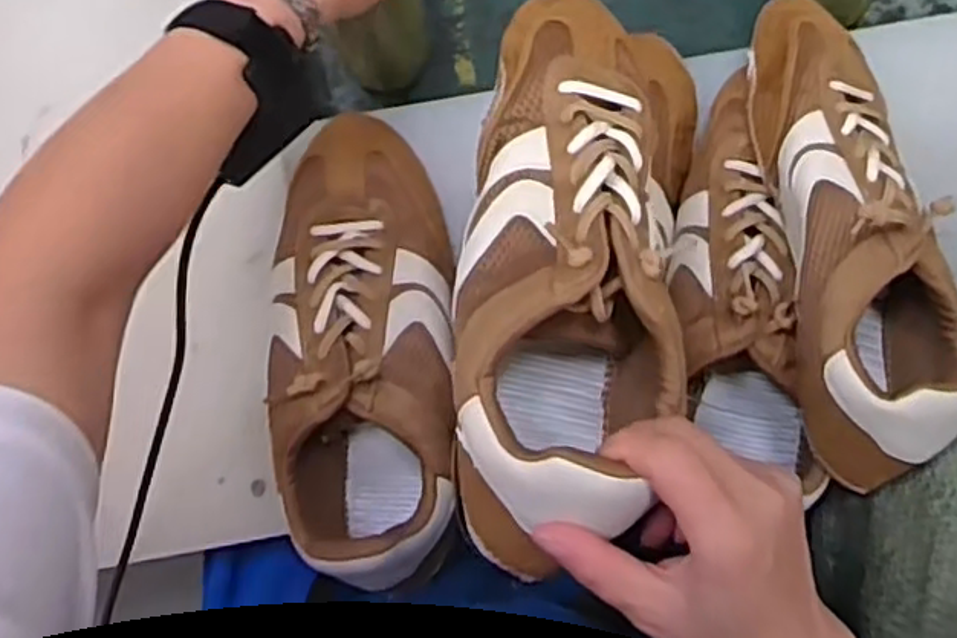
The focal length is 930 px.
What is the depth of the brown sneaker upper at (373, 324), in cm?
52.2
